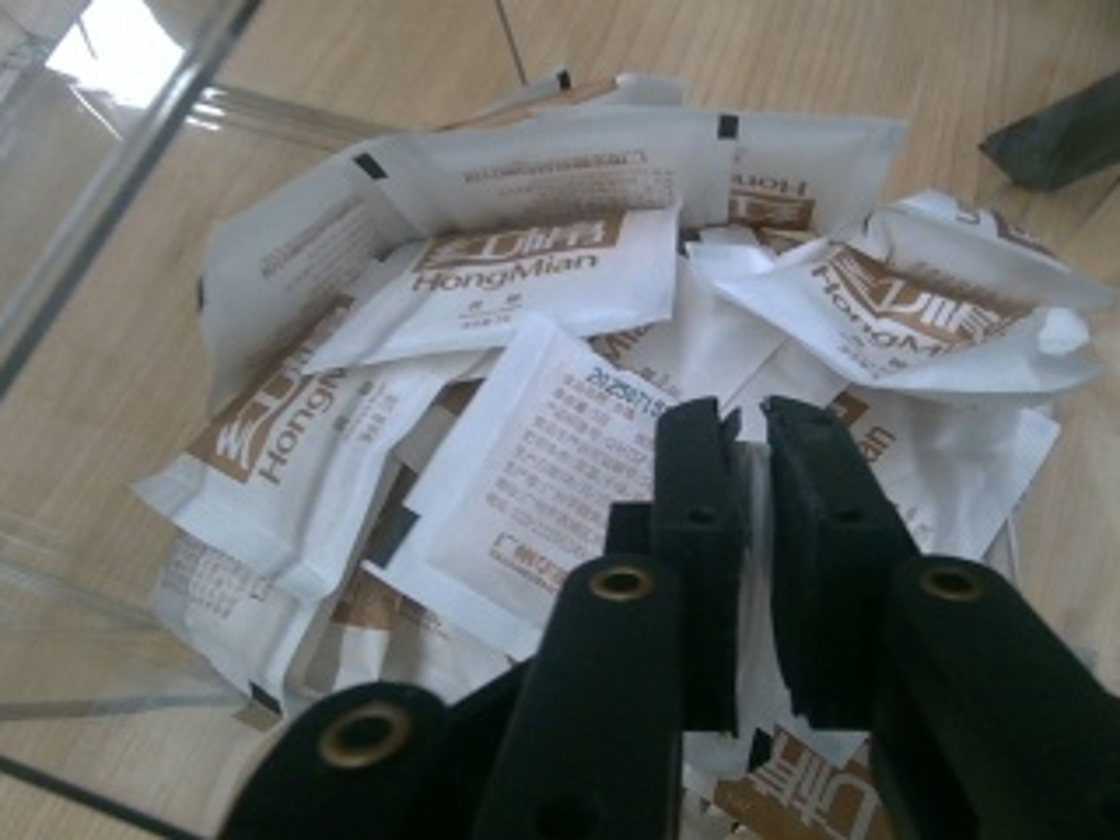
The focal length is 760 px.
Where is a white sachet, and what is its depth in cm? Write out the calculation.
Pixel: (586, 271)
Opposite edges: (357, 307), (673, 264)
Size in the image = sqrt((673 - 357)**2 + (307 - 264)**2) = 319 px
True size ~ 6.3 cm
Distance from the camera = focal length * true size / size in the image = 760 * 6.3 / 319 = 15.0 cm
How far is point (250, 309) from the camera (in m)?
0.138
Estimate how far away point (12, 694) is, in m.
0.180
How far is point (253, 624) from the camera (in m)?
0.133
